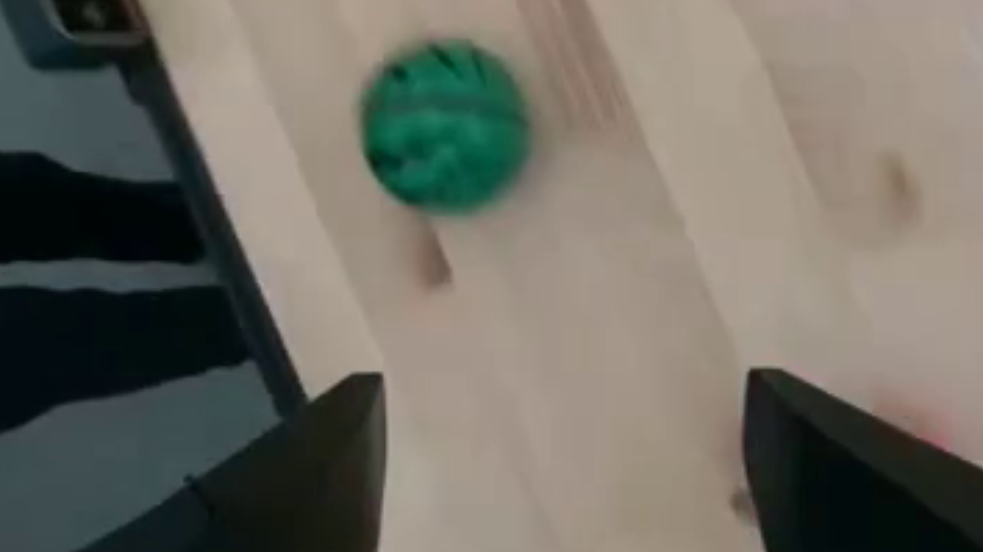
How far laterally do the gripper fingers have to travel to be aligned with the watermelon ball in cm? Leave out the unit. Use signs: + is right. -2.1
